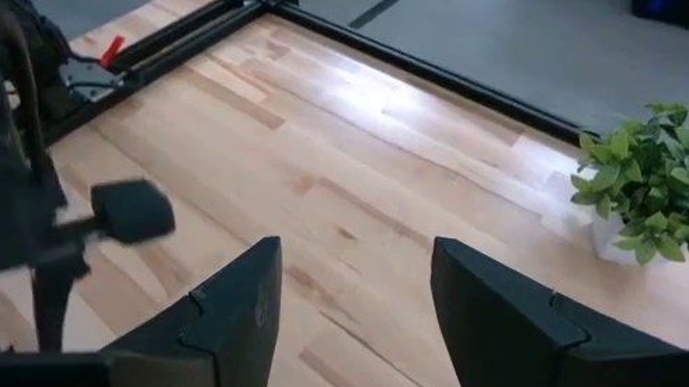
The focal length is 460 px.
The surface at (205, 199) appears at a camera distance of 49.9 centimetres.
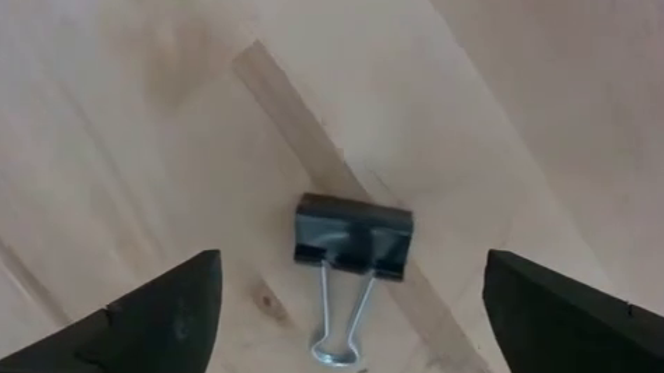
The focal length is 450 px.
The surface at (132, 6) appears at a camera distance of 13.4 centimetres.
